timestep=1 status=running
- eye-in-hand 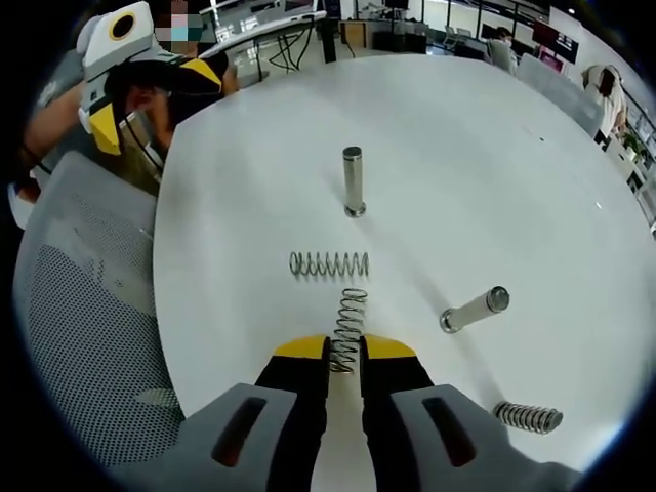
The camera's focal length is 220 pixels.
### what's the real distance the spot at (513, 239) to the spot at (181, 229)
31.1 cm

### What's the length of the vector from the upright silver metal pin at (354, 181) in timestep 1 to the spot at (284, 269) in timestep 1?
7.6 cm

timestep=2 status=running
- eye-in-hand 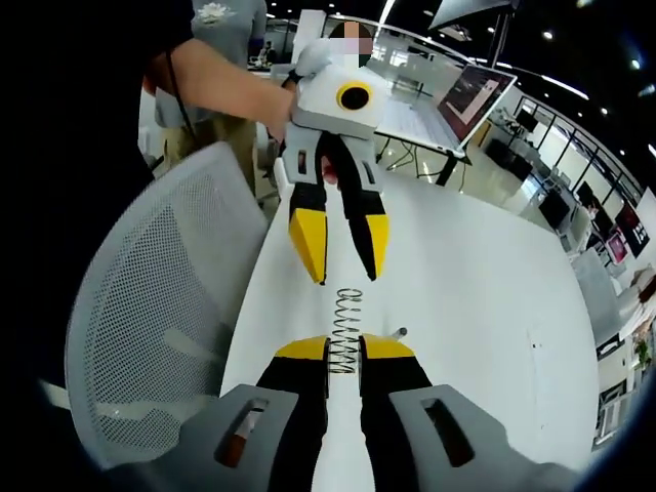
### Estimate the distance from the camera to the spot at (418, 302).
32.5 cm

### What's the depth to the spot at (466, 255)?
41.9 cm

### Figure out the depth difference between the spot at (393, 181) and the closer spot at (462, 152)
13.0 cm

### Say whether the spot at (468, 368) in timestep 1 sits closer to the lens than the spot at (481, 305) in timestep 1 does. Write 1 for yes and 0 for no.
0

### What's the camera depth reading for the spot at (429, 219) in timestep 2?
47.1 cm

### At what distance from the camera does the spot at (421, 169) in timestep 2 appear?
238.8 cm

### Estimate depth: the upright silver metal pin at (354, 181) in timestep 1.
13.7 cm

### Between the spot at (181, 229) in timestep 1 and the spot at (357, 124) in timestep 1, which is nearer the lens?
The spot at (181, 229) in timestep 1

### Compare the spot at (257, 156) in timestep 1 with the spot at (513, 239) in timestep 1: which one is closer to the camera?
The spot at (513, 239) in timestep 1

